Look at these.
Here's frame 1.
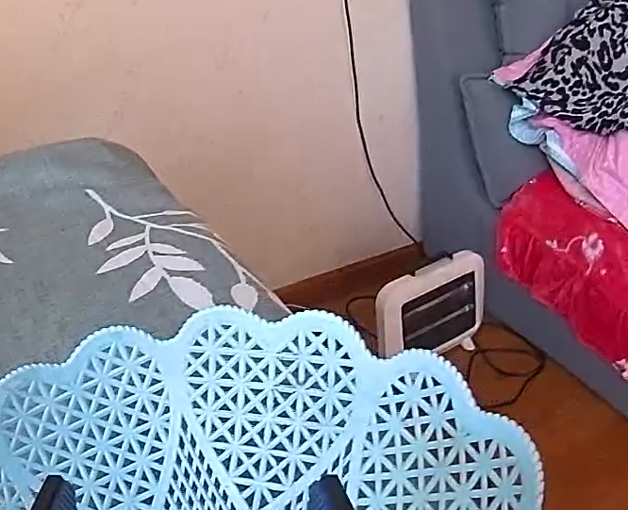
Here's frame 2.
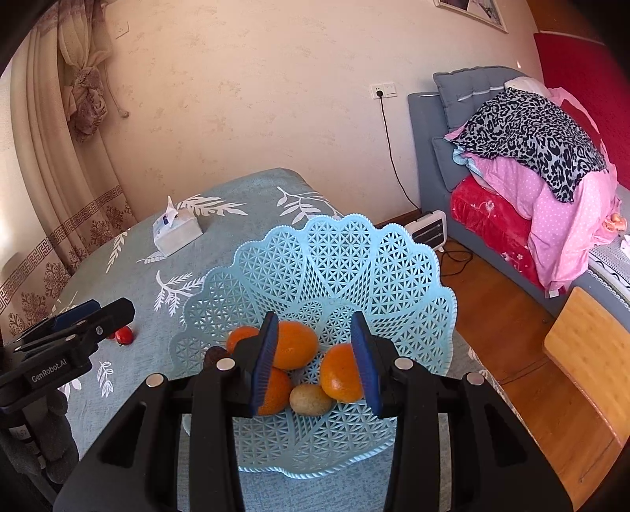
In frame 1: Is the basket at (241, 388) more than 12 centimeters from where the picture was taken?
Yes.
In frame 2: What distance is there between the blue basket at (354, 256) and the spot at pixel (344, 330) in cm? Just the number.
6.8
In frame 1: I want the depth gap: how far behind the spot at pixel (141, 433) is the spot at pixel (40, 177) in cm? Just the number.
28.9
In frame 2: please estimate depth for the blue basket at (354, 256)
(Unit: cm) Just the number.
22.0
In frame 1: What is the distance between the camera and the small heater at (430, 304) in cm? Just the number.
129.7
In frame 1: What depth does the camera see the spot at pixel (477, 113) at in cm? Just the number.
134.2
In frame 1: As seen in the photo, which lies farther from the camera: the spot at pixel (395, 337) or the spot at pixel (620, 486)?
spot at pixel (395, 337)
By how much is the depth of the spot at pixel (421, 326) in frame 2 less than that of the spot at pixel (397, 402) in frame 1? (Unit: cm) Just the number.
4.0
